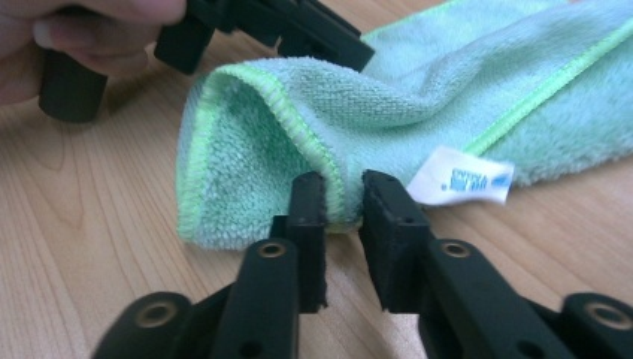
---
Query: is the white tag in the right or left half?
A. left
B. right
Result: B
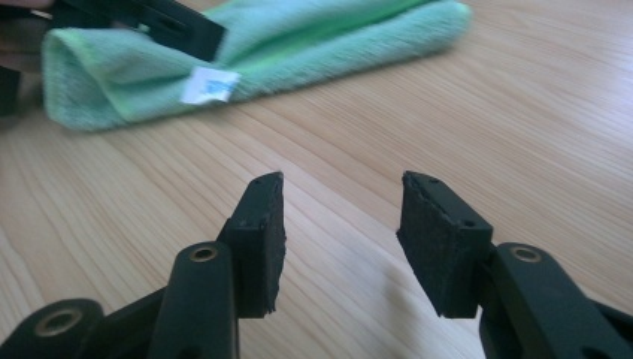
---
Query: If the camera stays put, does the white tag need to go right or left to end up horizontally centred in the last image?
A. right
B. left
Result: A
